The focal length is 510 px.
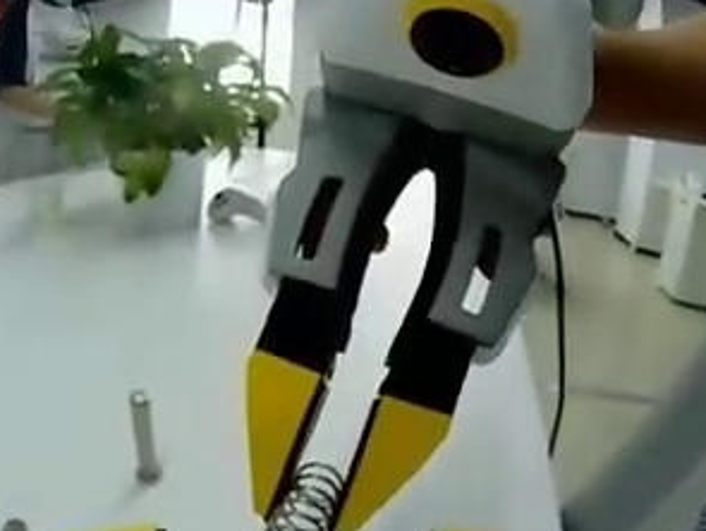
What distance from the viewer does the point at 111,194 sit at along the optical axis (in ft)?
3.258

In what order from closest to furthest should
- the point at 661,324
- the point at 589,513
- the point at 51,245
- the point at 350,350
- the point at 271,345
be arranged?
the point at 271,345
the point at 589,513
the point at 350,350
the point at 51,245
the point at 661,324

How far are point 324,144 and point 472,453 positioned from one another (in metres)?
0.243

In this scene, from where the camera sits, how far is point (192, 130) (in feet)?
2.298

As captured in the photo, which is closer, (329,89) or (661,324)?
(329,89)

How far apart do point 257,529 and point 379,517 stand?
6.7cm

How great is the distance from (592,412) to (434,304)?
209.9 centimetres

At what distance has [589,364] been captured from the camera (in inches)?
90.07

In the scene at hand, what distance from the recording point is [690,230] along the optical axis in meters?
3.144

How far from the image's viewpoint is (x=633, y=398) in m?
2.000

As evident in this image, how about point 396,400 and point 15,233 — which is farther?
point 15,233

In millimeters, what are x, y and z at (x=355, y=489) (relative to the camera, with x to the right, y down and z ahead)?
(1, 61, 128)

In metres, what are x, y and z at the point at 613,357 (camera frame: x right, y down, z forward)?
(1.378, 0.458, 2.376)

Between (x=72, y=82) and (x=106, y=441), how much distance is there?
59.7 cm

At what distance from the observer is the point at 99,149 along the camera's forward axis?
668 mm

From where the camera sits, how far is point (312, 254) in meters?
0.144

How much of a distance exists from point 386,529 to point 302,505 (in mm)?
140

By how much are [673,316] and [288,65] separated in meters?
4.321

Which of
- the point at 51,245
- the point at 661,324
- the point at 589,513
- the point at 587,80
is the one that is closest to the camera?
the point at 587,80

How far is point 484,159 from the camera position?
0.486ft

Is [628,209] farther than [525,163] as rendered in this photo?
Yes

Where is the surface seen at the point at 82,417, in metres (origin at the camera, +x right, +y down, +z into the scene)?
(-0.185, 0.103, 0.301)

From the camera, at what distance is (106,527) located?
0.217 metres
